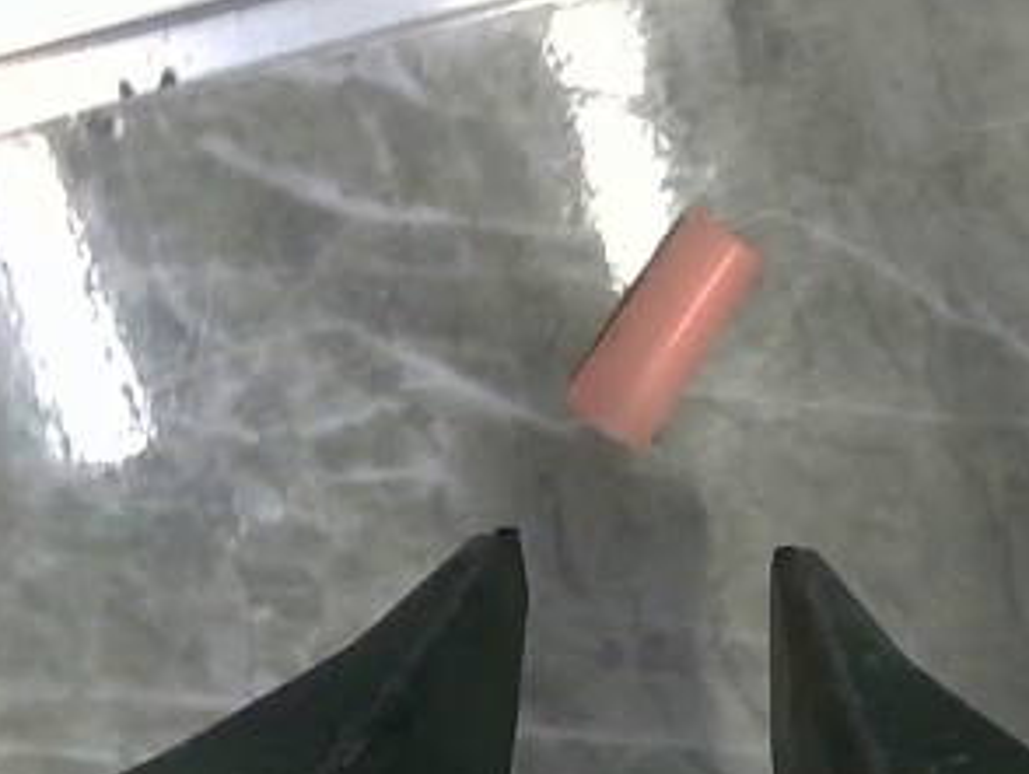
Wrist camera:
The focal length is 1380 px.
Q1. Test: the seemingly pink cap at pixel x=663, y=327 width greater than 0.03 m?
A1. No.

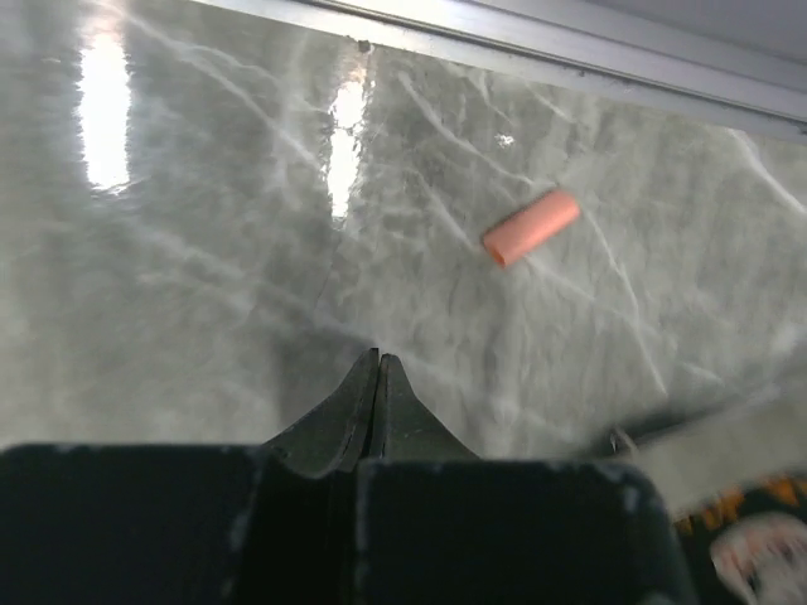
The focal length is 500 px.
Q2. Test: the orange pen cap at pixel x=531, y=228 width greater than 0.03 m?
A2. No.

